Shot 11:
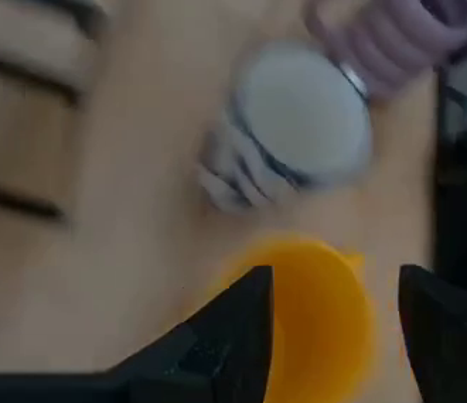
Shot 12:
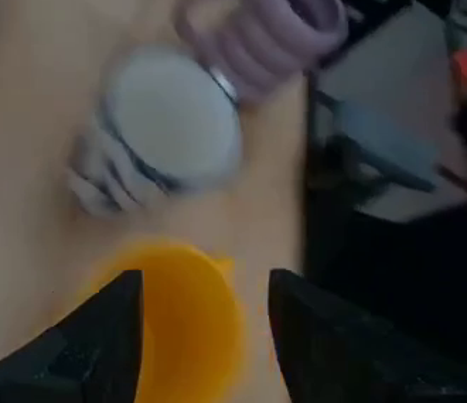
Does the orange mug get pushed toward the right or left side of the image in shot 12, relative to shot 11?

left

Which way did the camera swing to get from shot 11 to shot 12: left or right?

right

